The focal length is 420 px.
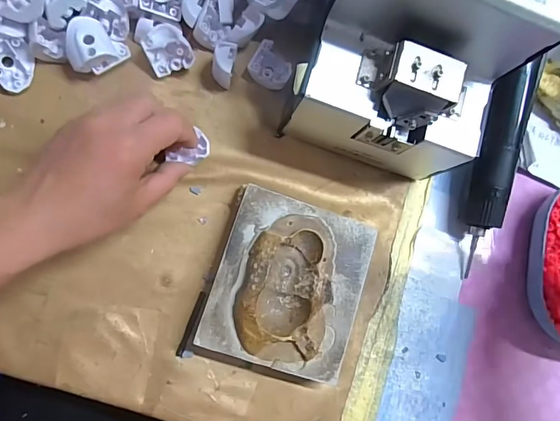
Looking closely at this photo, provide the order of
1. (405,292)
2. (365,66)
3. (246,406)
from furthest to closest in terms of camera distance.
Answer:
(405,292), (246,406), (365,66)

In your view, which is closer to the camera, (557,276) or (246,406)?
(246,406)

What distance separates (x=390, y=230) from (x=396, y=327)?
0.076 metres

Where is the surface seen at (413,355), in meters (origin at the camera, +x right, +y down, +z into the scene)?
(0.104, 0.113, 0.330)

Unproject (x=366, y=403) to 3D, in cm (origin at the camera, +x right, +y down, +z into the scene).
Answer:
(6.5, 14.5, 31.6)

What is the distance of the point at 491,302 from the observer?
347mm

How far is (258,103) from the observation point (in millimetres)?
335

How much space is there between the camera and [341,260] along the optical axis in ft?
0.999

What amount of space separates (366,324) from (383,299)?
0.078ft

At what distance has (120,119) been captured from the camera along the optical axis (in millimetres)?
252

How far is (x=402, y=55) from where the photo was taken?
0.251m

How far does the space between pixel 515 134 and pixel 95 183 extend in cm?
30.4

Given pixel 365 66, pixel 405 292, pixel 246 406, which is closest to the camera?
pixel 365 66

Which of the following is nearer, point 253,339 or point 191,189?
point 253,339

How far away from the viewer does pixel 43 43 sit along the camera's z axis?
0.945ft

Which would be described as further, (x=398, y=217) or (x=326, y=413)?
(x=398, y=217)

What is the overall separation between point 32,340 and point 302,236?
0.192 m

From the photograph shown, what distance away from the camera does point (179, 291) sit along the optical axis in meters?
0.301

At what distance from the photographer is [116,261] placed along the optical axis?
0.961 ft

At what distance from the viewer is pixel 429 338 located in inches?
13.16

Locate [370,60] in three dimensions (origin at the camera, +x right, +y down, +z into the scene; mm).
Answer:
(58, -96, 271)

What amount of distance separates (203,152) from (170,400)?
0.174 metres

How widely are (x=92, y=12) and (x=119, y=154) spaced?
0.132 metres
